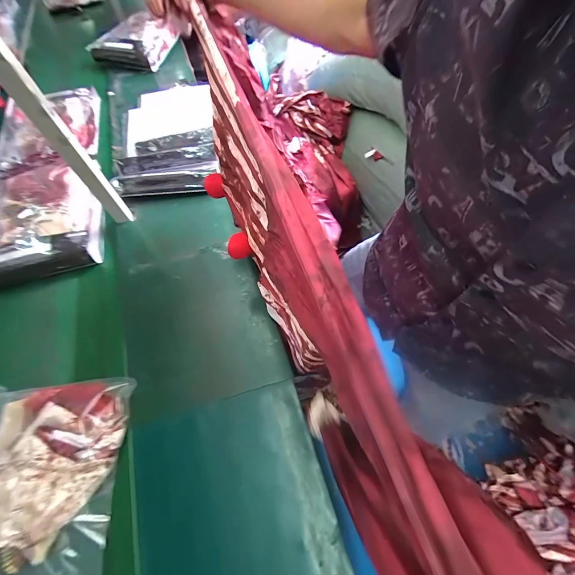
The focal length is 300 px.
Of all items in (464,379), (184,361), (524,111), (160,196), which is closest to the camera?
(524,111)

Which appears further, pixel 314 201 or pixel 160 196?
pixel 160 196

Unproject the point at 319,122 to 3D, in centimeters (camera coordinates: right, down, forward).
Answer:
(13.7, -72.2, 126.6)

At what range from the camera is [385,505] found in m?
0.362

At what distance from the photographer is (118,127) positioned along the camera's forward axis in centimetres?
103.7

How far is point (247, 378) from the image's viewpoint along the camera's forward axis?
25.01 inches

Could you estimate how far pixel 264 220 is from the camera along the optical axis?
1.553 ft

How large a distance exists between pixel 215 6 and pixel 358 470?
730mm

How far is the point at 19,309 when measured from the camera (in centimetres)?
73.3

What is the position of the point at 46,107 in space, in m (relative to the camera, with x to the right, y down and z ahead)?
(-0.467, -0.349, 0.546)

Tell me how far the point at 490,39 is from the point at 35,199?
1.042m

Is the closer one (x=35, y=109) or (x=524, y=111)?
(x=524, y=111)

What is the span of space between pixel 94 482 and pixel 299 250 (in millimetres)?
596

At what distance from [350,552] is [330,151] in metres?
1.677

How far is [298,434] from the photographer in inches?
23.04

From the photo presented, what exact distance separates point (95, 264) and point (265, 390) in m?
0.566

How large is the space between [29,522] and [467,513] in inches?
25.38

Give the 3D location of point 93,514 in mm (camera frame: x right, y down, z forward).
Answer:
(-345, 401, 527)

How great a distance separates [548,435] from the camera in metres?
1.066

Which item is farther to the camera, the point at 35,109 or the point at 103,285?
the point at 103,285

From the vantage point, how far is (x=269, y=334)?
0.680 meters

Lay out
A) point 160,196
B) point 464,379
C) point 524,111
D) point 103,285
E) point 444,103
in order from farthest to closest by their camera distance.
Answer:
point 160,196, point 103,285, point 464,379, point 444,103, point 524,111

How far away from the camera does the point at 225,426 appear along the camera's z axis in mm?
580
